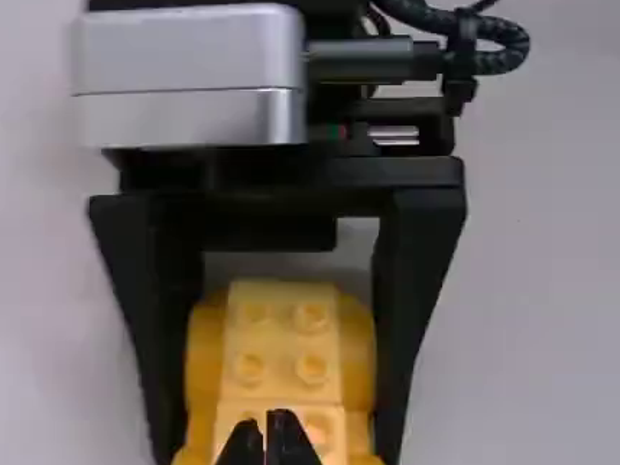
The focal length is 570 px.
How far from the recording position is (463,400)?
0.194m

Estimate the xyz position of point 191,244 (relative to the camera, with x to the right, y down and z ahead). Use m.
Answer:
(-0.041, 0.004, 0.192)

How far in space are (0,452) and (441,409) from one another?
142 millimetres

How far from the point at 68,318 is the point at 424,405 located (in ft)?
0.426

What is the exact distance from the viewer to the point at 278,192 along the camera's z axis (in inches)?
6.11

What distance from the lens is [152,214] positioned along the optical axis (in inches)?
5.99

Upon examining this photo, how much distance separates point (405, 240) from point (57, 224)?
154 mm

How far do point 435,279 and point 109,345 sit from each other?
116mm

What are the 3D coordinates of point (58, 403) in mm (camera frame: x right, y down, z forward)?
(-83, 57, 179)

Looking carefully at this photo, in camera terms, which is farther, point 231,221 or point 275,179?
point 231,221

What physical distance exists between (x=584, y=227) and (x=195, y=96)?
0.675 ft

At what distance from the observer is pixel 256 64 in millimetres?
100

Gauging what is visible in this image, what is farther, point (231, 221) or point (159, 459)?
point (231, 221)

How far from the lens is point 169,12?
0.100 metres

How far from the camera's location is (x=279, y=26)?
0.099 meters

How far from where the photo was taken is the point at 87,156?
0.258 m

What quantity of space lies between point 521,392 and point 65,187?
0.661ft

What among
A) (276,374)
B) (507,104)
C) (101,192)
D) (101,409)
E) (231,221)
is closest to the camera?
(276,374)

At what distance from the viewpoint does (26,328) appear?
19.6 centimetres

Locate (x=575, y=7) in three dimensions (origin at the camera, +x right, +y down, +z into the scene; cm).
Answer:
(17.4, -14.7, 38.5)

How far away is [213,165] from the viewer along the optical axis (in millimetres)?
153

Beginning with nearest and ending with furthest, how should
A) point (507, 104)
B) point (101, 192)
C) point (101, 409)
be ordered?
1. point (101, 409)
2. point (101, 192)
3. point (507, 104)

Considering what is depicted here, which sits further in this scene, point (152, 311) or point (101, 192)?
point (101, 192)
